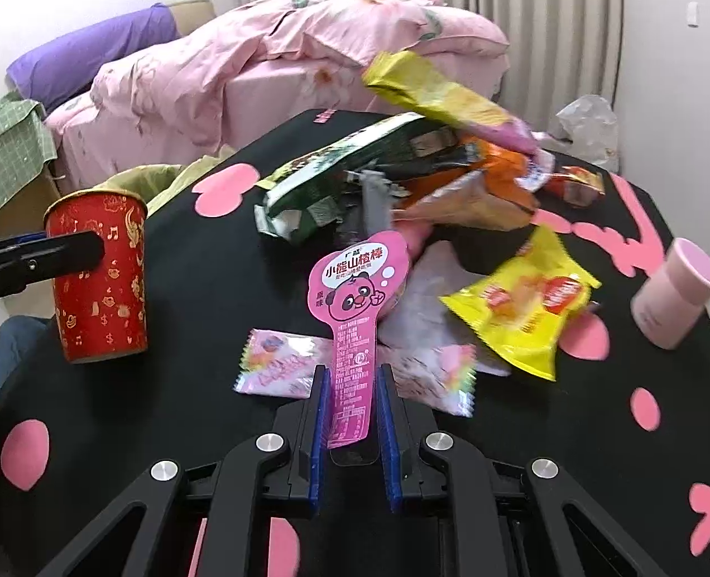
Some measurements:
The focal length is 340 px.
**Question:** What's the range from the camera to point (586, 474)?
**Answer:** Estimated at 12.5 cm.

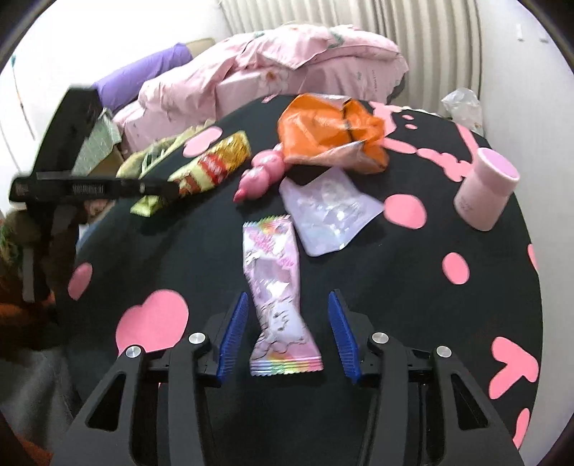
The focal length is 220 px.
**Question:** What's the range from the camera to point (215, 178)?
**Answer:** Estimated at 22.0 cm.

